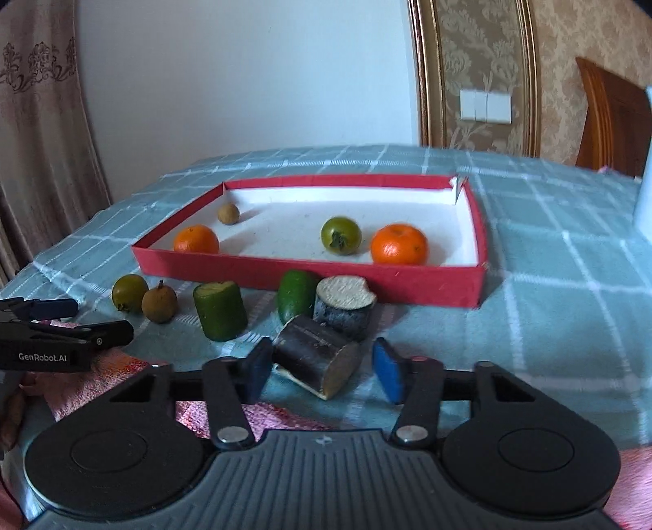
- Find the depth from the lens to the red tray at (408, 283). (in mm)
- Approx. 191 mm.
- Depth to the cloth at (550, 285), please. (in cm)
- Approx. 19.8 cm.
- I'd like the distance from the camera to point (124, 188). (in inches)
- Approx. 41.4 in.
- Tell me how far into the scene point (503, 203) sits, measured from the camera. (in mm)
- Approx. 336 mm.
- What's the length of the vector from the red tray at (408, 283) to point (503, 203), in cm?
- Approx. 24.9 cm.
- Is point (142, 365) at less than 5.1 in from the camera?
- No.
